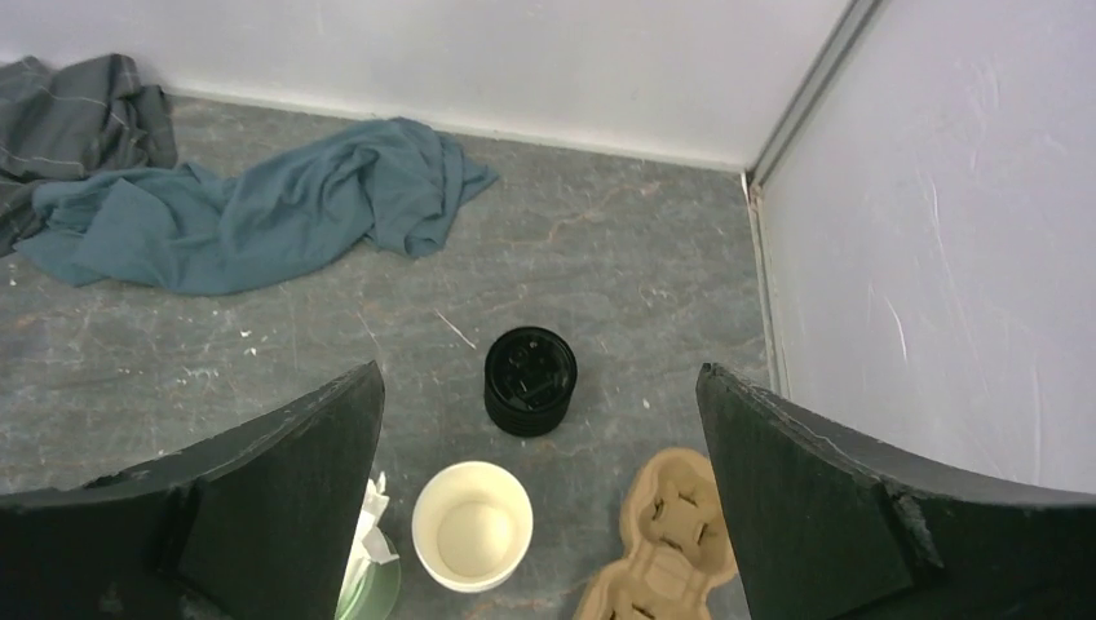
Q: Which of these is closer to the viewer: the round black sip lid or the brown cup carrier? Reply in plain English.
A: Comparing the round black sip lid with the brown cup carrier, the nearer to the camera is the brown cup carrier.
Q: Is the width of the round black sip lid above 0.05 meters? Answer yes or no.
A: Yes
